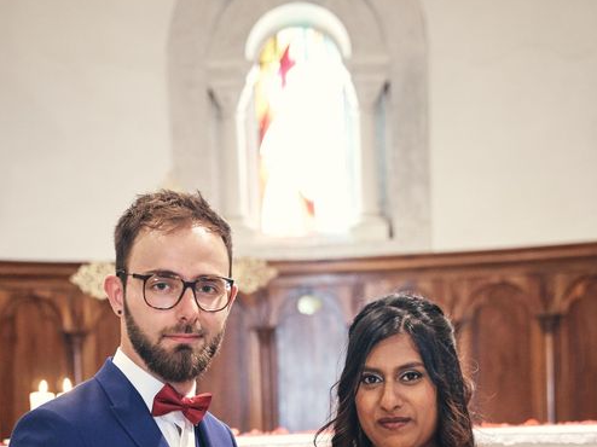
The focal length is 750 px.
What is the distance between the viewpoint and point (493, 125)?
603 centimetres

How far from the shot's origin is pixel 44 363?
226 inches

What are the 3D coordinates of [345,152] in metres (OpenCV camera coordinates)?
(0.41, -0.62, 6.60)

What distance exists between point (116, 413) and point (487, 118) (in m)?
4.91

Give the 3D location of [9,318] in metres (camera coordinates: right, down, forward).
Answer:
(-2.18, 0.71, 5.65)

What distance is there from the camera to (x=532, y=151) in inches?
236

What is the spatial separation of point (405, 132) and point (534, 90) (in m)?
1.06

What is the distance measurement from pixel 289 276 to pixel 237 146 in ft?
3.81

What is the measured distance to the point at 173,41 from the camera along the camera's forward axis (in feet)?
19.9

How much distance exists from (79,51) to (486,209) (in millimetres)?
3437

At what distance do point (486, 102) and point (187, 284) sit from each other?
4.80 metres

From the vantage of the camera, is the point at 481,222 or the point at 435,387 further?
the point at 481,222

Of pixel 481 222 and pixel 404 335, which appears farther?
pixel 481 222

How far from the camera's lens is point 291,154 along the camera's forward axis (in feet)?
21.6

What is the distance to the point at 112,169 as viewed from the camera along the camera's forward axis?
233 inches

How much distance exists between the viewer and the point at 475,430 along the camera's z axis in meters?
2.82

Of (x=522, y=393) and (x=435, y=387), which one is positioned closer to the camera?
(x=435, y=387)

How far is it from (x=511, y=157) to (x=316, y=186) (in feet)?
5.39

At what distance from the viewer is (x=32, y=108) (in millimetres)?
5780

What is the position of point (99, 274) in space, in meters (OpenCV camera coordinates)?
(-1.37, 0.35, 5.18)

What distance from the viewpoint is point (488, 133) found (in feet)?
19.8
